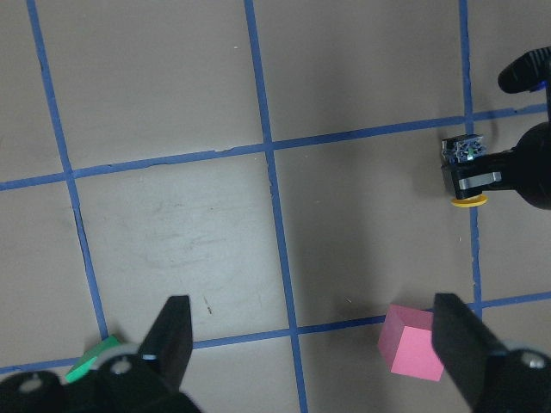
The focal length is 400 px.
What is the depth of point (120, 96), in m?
0.457
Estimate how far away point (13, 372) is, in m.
0.512
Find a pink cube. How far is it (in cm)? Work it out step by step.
Location: (408, 353)
Edge pixels: (406, 374), (420, 310)
Apparent span = √((420 − 406)² + (374 − 310)²) = 66 px
True span ≈ 7.8 cm
Distance from the camera = focal length × true span ÷ apparent span = 400 × 7.8 ÷ 66 = 47.3 cm
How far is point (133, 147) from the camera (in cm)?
46.8
